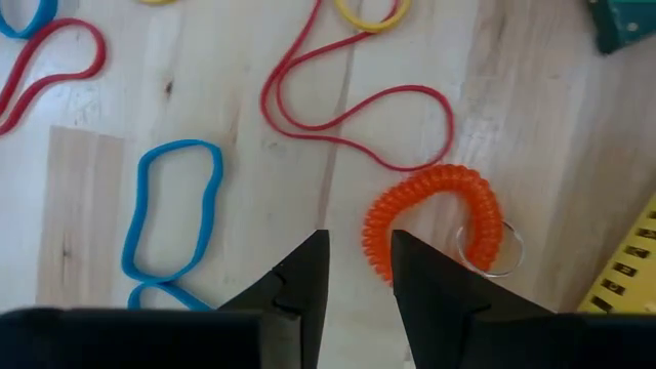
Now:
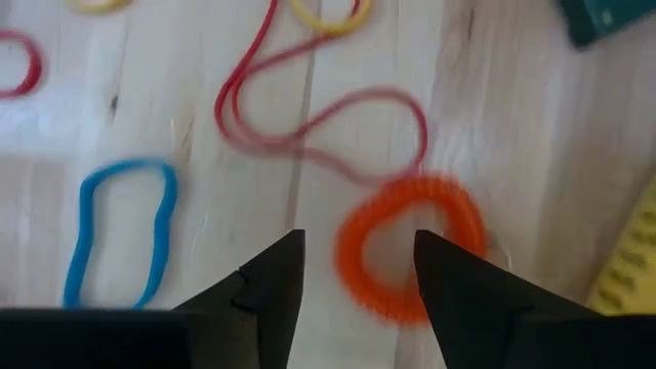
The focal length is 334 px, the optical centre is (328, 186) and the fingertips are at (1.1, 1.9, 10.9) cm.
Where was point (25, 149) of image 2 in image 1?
[89, 126]
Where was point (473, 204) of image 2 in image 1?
[492, 195]
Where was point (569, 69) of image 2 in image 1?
[593, 72]
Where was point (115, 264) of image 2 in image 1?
[166, 234]
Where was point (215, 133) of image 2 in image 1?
[260, 120]
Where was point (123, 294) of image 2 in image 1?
[173, 259]
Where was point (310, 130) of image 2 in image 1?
[346, 120]
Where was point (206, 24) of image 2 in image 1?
[255, 19]
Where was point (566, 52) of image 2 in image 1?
[591, 56]
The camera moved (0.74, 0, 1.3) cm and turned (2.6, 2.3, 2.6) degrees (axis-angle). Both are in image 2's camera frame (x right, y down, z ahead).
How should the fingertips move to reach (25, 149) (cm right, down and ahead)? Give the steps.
In image 1: (89, 126)
Lens distortion: small
Without the rotation = (89, 126) rotated by (-2.6, -2.3, -2.6) degrees = (68, 151)
Disparity in x = 68 - 25 = 43 px
Pixels from centre = 68 - 328 = -260 px
Depth = (focal length * move right - pixels from centre * move ahead) / disparity = (334 * 0.74 - (-260) * 1.3) / 43 = (247.16 - (-338)) / 43 = 585.16 / 43 = 13.6 cm
Right of the camera ≈ -12.5 cm
Down from the camera ≈ -1.5 cm
Offset = (right, down, depth) - fingertips = (-12.5, -1.5, 13.6) - (1.1, 1.9, 10.9) = (-13.6, -3.4, 2.7) cm
Is that point where the fingertips would close? no
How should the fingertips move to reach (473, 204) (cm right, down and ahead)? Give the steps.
In image 1: (492, 195)
Lens distortion: small
Without the rotation = (492, 195) rotated by (-2.6, -2.3, -2.6) degrees = (477, 203)
Disparity in x = 477 - 473 = 4 px, too small to triangulate
Depth by eye ≈ 11.8 cm
Right of the camera = (x - centre x) * depth / focal length = (473 - 328) * 11.8 / 334 = 5.1 cm
Down from the camera = (y - centre y) * depth / focal length = (204 - 186) * 11.8 / 334 = 0.6 cm
Offset = (right, down, depth) - fingertips = (5.1, 0.6, 11.8) - (1.1, 1.9, 10.9) = (4.0, -1.3, 0.9) cm
Is that point where the fingertips would close? maybe
